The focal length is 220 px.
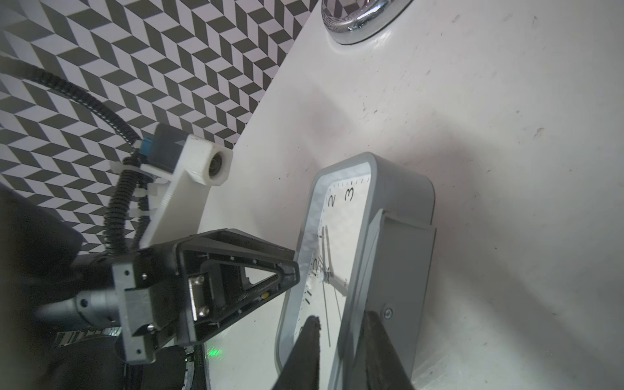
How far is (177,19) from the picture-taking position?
1.123ft

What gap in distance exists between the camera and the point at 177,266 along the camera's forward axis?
0.146 m

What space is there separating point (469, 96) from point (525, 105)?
3.4cm

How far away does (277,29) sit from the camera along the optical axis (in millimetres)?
402

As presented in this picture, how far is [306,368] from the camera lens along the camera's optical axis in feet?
0.205

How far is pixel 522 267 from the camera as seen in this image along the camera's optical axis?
0.398 ft

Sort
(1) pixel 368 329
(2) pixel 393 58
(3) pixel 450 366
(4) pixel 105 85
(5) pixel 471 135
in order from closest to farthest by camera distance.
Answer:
(1) pixel 368 329, (3) pixel 450 366, (5) pixel 471 135, (2) pixel 393 58, (4) pixel 105 85

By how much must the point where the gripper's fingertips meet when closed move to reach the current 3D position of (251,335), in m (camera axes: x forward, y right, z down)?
(0.159, -0.080, 0.097)

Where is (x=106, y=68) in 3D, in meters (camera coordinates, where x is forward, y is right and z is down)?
(0.344, -0.336, -0.193)

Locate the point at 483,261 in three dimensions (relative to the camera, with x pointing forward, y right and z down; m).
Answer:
(0.133, 0.100, 0.035)

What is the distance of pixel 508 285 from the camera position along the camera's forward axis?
12.3 centimetres

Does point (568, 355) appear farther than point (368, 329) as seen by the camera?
Yes

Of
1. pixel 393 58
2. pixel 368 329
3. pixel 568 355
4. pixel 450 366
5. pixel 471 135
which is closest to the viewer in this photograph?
pixel 368 329

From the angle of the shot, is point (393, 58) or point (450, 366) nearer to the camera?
point (450, 366)

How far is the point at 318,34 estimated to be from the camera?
319 mm

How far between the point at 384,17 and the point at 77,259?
34.8 cm

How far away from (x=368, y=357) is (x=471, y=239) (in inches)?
4.32

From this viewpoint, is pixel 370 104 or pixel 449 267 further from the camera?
pixel 370 104

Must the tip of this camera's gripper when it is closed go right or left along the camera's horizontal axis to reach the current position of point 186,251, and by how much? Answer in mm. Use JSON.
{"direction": "left", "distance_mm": 92}

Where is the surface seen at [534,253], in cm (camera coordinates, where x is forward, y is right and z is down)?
(12.0, 11.8, 2.8)

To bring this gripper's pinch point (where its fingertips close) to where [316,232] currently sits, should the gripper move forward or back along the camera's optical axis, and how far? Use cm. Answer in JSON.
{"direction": "forward", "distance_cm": 8.5}

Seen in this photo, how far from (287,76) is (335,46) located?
0.094 metres

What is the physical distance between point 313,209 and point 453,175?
10.6 centimetres

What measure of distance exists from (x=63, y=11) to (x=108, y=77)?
7.8 centimetres

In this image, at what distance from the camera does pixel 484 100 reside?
0.155 metres

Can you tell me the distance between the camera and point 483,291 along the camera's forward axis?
130mm

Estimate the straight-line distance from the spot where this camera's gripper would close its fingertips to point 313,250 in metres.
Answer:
0.085
